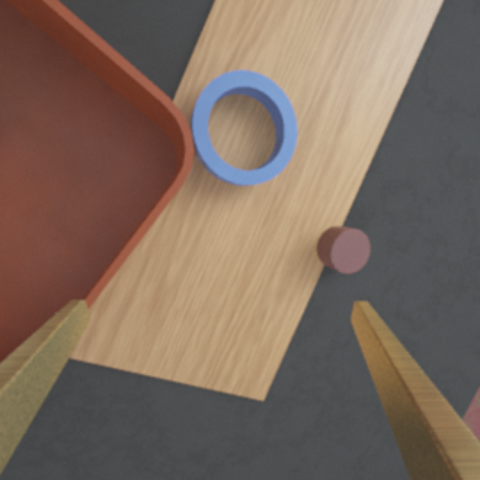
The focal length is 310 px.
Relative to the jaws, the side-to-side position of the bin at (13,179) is 18.9 cm to the left.
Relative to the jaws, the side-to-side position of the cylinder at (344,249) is 11.3 cm to the right.
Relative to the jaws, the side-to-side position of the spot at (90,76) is 12.5 cm to the left.
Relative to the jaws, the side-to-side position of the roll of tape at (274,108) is 3.6 cm to the right.
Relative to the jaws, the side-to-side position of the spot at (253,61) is 1.6 cm to the right.
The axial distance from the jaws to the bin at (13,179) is 16.7 cm.
